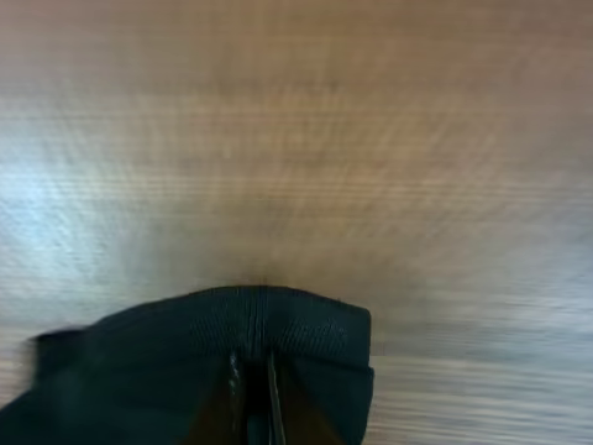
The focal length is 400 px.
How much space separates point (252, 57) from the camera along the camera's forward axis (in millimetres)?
148

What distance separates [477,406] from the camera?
0.147 metres

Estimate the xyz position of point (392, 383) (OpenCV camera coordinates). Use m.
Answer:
(0.034, 0.058, 0.147)

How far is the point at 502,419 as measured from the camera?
147 mm

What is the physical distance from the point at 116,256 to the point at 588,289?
170 millimetres

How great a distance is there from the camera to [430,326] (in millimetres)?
147

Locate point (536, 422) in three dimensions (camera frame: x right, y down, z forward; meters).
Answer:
(0.084, 0.070, 0.147)

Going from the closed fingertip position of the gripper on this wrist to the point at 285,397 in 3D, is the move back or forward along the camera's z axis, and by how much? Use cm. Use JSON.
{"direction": "back", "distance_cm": 2.7}

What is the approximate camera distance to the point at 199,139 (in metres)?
0.148

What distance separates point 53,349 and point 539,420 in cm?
17.9

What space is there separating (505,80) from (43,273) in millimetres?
186

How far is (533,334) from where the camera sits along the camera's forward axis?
147 mm

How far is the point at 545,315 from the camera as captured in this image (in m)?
0.147

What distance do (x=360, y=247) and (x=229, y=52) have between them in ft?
0.286

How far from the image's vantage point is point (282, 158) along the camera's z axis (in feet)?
0.484

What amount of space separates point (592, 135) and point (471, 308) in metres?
0.073

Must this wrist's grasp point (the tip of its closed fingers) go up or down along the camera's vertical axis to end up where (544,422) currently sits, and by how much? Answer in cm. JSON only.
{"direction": "down", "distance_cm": 3.5}

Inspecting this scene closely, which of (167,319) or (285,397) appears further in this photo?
(167,319)

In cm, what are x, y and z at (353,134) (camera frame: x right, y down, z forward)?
(2.0, -3.2, 14.7)

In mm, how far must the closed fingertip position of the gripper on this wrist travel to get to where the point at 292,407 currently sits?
31

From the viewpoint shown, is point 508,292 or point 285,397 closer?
point 285,397

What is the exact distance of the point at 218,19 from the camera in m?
0.148

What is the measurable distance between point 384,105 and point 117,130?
100 millimetres

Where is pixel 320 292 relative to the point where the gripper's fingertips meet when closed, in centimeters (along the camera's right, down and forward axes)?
(1.6, -0.9, 5.3)

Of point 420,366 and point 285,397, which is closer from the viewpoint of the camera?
point 285,397
